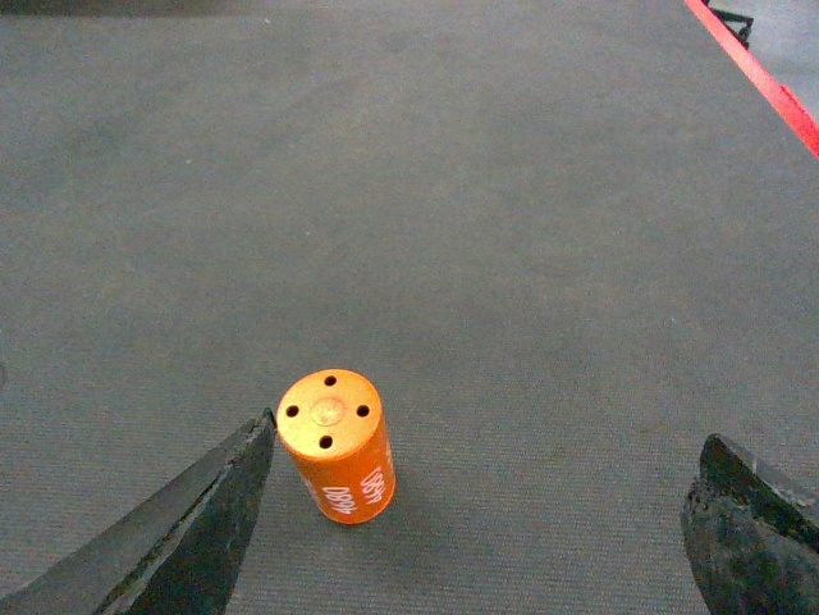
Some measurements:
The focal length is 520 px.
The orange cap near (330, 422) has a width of 4.1 cm.
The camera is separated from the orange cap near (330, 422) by 22.1 cm.
